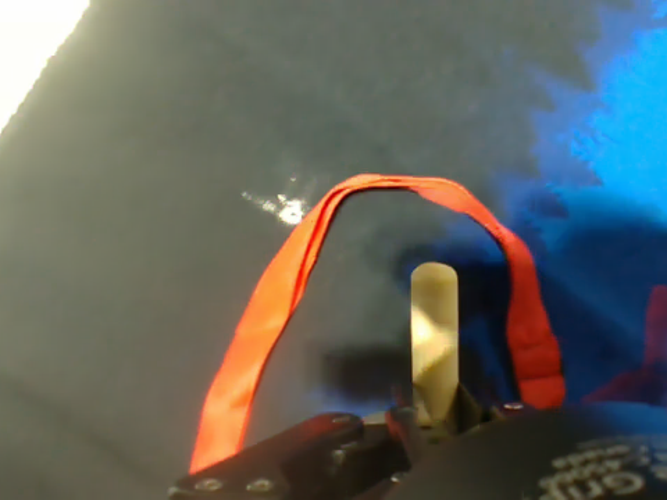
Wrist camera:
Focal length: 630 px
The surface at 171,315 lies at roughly 35.1 cm from the camera.
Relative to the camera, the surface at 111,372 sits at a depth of 35.4 cm.
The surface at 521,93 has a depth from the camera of 34.2 cm.
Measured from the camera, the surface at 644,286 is 34.8 cm away.
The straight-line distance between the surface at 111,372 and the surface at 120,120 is 14.1 cm.
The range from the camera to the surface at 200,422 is 35.4 cm.
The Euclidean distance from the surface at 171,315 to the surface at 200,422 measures 6.3 cm.
